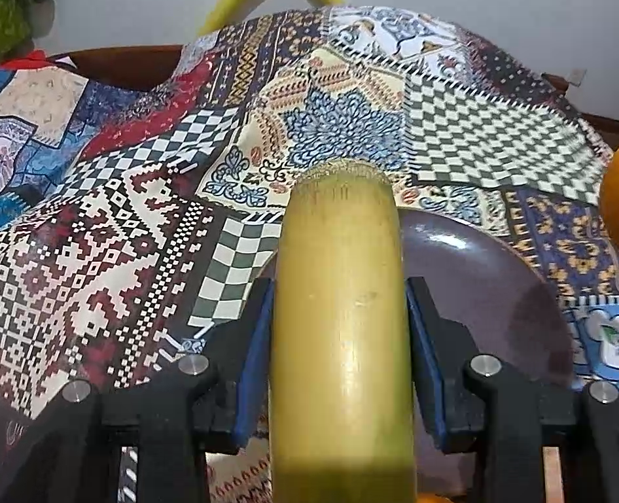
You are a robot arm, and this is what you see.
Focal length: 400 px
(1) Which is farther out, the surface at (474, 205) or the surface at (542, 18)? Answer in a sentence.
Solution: That's the surface at (542, 18).
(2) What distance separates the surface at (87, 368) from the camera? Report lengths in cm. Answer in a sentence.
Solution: The camera is 18.5 cm from the surface at (87, 368).
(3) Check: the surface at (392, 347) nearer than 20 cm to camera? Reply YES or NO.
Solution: YES.
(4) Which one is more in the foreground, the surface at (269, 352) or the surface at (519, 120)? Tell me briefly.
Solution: the surface at (269, 352)
